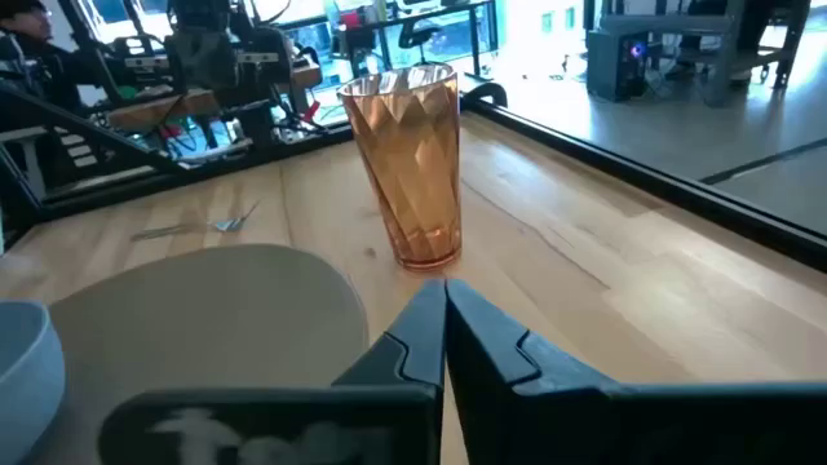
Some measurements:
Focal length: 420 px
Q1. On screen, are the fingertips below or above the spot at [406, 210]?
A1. below

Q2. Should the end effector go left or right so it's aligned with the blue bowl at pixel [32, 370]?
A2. left

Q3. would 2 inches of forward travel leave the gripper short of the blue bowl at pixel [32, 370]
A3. yes

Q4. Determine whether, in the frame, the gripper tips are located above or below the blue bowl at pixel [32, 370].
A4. above

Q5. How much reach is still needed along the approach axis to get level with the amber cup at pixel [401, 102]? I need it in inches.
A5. 8.2 inches

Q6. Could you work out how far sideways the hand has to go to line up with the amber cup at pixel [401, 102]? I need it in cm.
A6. 1.8 centimetres left

